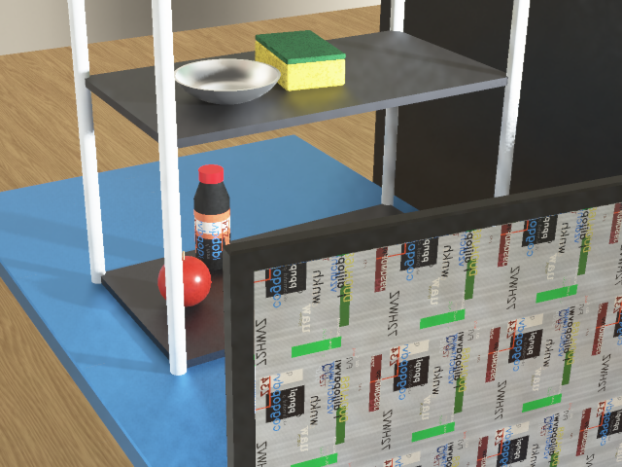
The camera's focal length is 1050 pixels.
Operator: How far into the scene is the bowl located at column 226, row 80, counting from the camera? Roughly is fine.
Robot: 1.1 m
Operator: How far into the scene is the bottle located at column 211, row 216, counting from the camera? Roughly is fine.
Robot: 1.3 m
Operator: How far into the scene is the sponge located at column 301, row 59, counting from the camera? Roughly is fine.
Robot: 1.1 m
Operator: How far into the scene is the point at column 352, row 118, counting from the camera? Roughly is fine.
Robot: 4.4 m
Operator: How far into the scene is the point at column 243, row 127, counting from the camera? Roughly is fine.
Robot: 1.0 m
